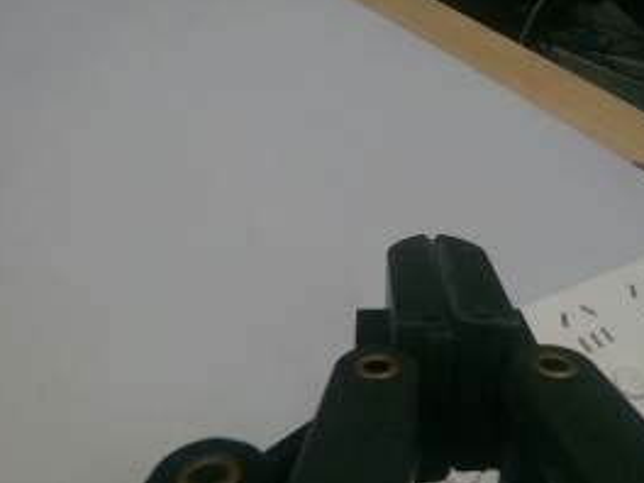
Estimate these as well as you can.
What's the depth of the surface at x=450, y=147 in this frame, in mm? 353 millimetres
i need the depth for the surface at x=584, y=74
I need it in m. 1.537 metres
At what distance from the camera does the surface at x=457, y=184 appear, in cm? 33.1 centimetres
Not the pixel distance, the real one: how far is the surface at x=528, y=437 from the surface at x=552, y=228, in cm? 27.0 centimetres
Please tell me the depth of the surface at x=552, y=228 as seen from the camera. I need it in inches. 12.0 inches
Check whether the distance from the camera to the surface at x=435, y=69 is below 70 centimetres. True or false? True
